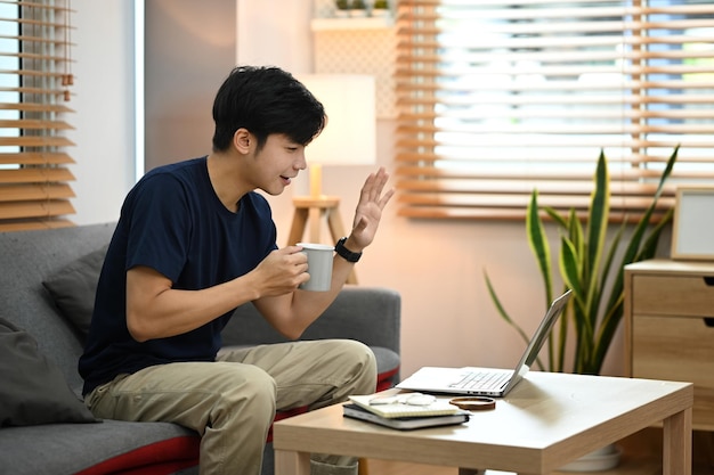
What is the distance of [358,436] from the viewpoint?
2070mm

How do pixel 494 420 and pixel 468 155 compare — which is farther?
pixel 468 155

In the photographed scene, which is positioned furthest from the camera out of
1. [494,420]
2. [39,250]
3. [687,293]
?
[687,293]

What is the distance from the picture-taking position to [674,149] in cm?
417

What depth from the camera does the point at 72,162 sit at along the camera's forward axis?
3.69 meters

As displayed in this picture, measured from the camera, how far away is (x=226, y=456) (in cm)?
242

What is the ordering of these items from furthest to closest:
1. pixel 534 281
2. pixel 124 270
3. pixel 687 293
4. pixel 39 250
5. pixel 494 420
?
pixel 534 281 > pixel 687 293 > pixel 39 250 > pixel 124 270 > pixel 494 420

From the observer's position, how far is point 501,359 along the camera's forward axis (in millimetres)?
4562

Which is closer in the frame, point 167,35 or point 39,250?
point 39,250

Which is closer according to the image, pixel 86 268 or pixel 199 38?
pixel 86 268

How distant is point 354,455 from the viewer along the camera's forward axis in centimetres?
208

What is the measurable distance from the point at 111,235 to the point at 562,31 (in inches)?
77.5

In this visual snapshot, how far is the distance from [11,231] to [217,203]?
2.42ft

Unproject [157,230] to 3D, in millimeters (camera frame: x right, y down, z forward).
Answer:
(-426, -15, 2502)

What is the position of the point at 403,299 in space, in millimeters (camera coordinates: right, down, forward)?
(187, 249, 4734)

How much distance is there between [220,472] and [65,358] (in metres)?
0.83

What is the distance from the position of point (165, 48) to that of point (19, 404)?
2.25m

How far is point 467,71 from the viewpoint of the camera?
460 cm

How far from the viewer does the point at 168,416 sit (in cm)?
252

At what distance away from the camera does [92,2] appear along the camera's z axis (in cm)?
390

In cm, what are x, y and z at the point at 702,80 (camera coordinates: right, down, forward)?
(125, -57, 425)

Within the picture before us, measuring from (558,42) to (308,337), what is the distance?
1643mm

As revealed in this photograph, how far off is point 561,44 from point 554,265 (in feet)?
2.77
